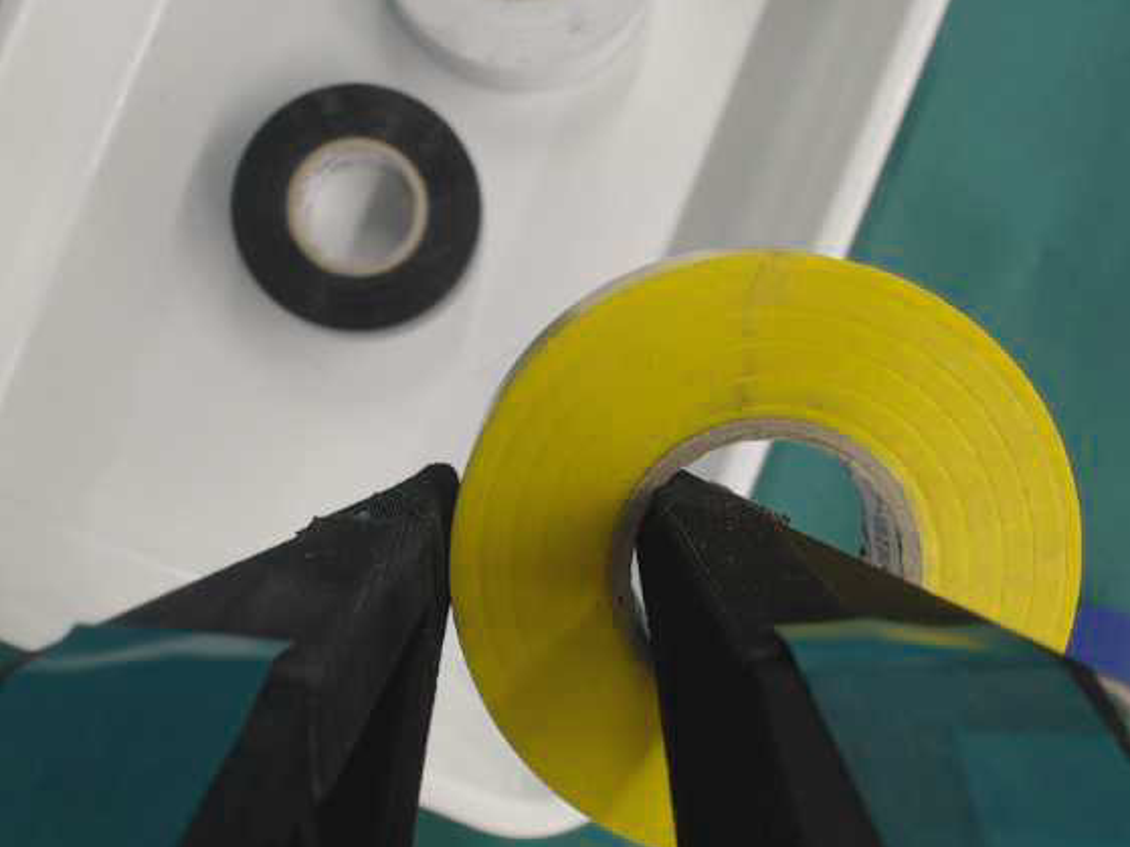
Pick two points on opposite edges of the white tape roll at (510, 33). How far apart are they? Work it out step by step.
Physical span ~ 6.0 cm
Opposite edges: (417, 35), (633, 35)
Apparent span = 633 - 417 = 216 px
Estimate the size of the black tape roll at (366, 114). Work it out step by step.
Physical span ~ 6.6 cm
Opposite edges: (233, 207), (480, 207)
Apparent span = 480 - 233 = 247 px
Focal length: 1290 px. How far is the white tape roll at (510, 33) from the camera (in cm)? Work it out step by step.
Distance from the camera = focal length * physical span / apparent span = 1290 * 6.0 / 216 = 35.8 cm
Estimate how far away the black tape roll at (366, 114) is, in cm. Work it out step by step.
Distance from the camera = focal length * physical span / apparent span = 1290 * 6.6 / 247 = 34.5 cm
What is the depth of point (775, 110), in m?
0.372
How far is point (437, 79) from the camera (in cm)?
36.9
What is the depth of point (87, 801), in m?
0.081
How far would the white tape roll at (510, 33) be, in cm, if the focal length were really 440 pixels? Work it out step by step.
Distance from the camera = focal length * physical span / apparent span = 440 * 6.0 / 216 = 12.2 cm
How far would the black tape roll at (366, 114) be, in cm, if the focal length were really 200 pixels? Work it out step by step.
Distance from the camera = focal length * physical span / apparent span = 200 * 6.6 / 247 = 5.3 cm
